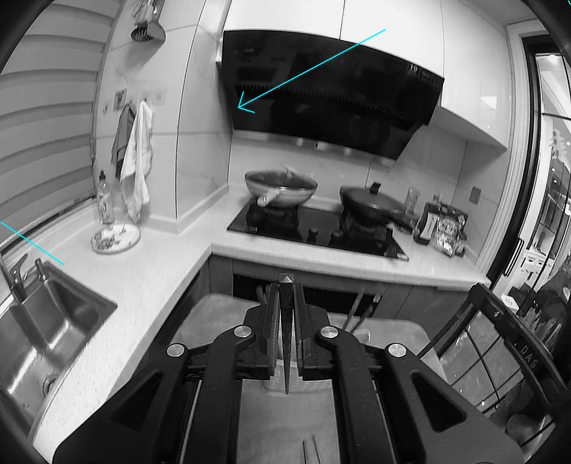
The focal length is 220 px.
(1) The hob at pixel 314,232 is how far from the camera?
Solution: 86 cm
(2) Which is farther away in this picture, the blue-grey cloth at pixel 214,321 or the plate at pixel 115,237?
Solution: the plate
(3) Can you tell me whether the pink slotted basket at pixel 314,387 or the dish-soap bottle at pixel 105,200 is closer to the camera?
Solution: the pink slotted basket
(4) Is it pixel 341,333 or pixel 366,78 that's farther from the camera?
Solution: pixel 366,78
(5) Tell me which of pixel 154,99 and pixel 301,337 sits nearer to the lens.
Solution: pixel 301,337
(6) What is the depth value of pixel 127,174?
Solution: 58 cm
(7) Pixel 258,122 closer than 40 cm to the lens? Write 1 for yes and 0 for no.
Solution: 0
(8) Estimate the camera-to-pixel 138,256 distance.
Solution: 57 cm
